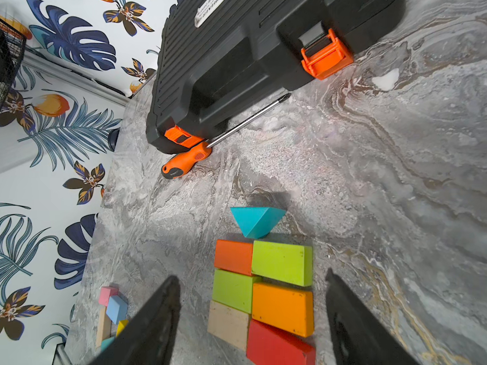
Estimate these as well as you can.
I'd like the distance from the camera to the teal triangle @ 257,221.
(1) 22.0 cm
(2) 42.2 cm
1
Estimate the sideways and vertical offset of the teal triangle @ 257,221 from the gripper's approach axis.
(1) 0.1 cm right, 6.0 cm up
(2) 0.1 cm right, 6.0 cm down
2
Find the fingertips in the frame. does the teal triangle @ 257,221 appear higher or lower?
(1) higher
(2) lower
1
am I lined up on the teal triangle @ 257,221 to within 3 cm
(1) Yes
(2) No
2
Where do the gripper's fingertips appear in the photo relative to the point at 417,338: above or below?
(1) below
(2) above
2
